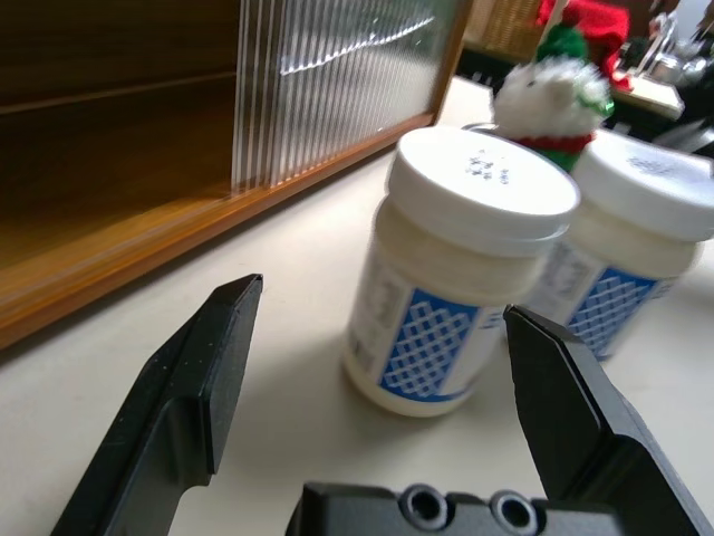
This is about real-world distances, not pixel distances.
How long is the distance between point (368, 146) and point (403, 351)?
0.726 ft

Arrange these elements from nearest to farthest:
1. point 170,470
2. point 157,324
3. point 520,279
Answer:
point 170,470 → point 520,279 → point 157,324

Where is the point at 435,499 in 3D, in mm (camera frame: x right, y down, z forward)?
(11, 32, 60)

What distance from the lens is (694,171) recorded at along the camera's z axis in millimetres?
179

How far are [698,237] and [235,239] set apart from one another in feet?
0.688

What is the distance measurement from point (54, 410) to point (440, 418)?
0.467 feet

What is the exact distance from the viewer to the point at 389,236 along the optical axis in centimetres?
14.1

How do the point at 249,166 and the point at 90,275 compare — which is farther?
the point at 249,166

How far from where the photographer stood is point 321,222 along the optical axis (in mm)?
272

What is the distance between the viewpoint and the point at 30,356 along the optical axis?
6.58 inches

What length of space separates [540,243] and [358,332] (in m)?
0.072

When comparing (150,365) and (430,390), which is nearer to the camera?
(150,365)

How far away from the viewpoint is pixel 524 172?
0.463 ft

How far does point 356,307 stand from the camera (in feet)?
0.554

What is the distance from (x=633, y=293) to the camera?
172 mm

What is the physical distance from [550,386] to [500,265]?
0.050m

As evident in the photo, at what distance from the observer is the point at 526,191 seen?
13.0 centimetres

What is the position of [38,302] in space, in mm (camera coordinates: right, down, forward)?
(-119, 12, 162)

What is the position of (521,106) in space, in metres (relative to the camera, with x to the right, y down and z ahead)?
(0.099, -0.099, 0.264)

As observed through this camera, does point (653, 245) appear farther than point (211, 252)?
No

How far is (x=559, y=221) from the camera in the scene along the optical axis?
127 millimetres

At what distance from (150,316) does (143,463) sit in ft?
0.472

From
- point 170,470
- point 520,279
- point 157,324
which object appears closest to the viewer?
point 170,470
